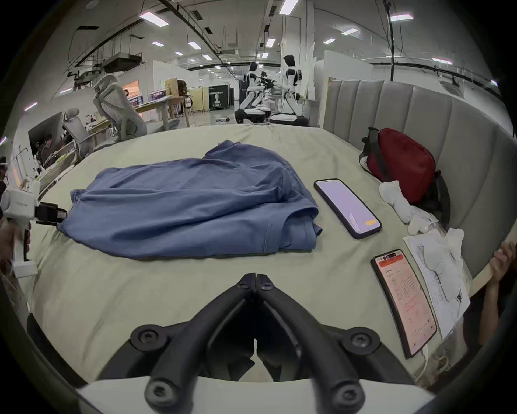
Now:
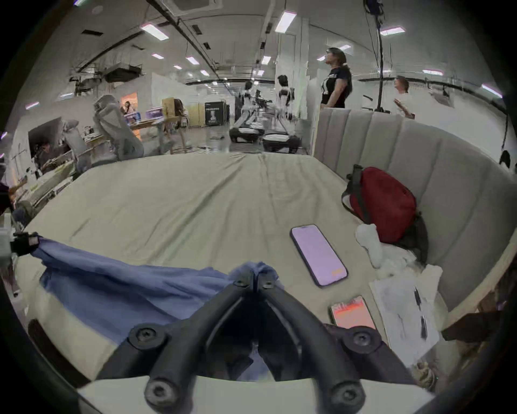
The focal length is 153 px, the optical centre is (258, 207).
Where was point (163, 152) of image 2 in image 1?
[167, 129]
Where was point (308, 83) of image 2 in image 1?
[315, 64]
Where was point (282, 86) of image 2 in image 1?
[289, 66]
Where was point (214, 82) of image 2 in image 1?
[217, 67]
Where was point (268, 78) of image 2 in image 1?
[273, 61]
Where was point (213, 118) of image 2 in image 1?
[218, 101]
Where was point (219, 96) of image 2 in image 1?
[222, 80]
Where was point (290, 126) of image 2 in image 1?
[297, 107]
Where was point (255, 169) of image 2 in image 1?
[266, 135]
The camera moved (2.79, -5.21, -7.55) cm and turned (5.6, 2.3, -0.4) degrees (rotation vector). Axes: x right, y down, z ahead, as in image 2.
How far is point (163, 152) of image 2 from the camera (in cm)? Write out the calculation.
Same point in image 1: (167, 129)
Lens distortion: too large to triangulate
Estimated depth ≈ 117.5 cm
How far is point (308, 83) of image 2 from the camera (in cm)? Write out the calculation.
Same point in image 1: (315, 64)
Lens distortion: too large to triangulate
Estimated depth ≈ 267.9 cm
